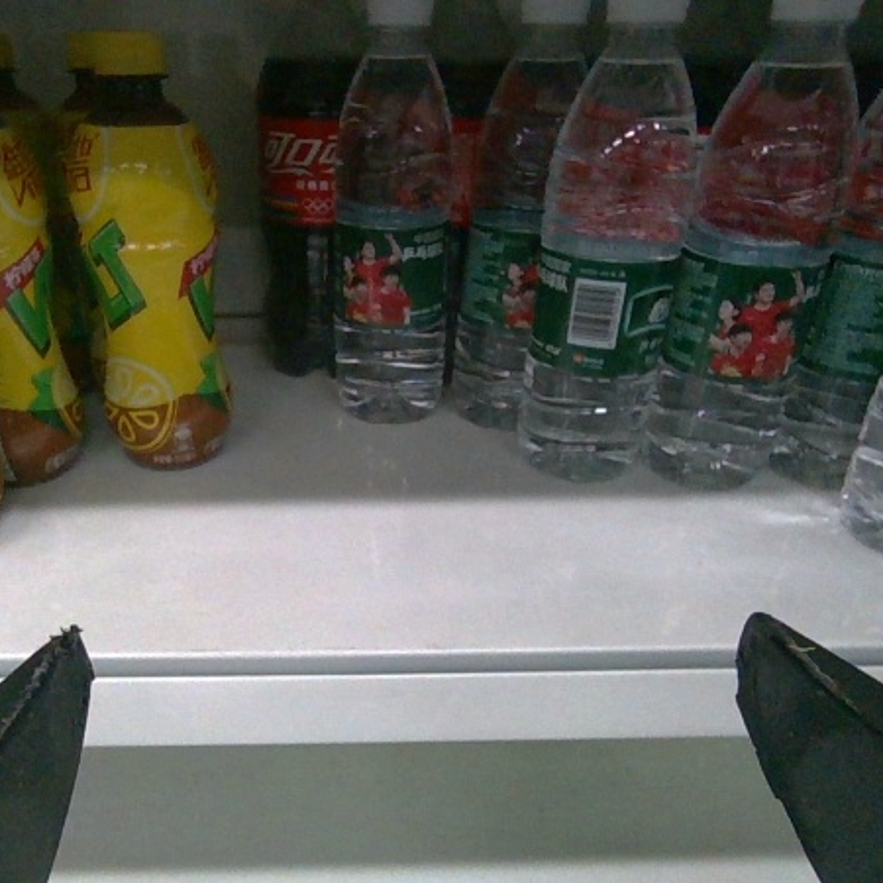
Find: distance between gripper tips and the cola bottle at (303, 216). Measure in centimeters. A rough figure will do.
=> I'd put it at 41 centimeters.
